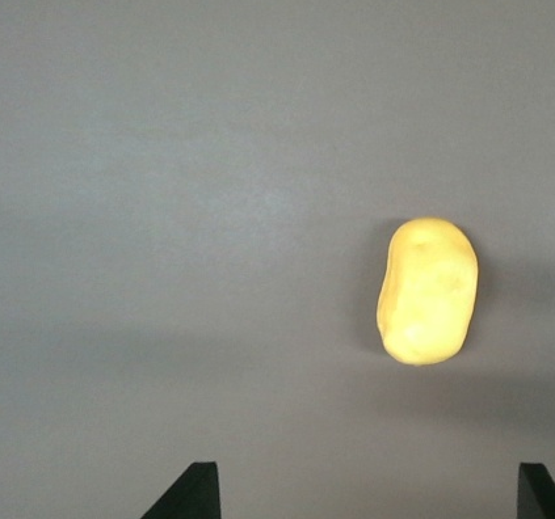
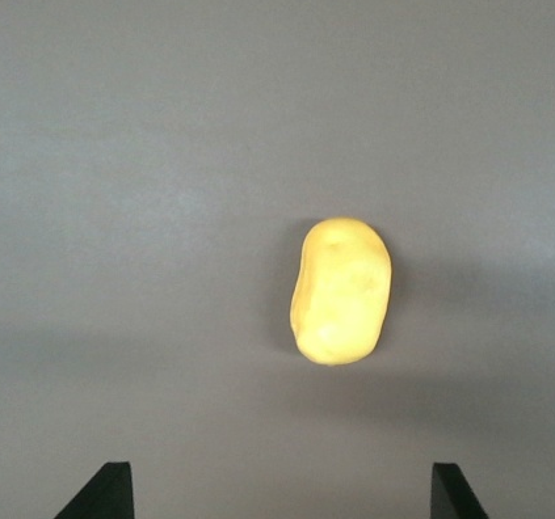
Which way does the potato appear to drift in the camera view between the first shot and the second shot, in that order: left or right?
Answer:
Left.
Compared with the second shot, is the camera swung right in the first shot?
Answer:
No.
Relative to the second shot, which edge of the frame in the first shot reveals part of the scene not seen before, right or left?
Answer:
Left.
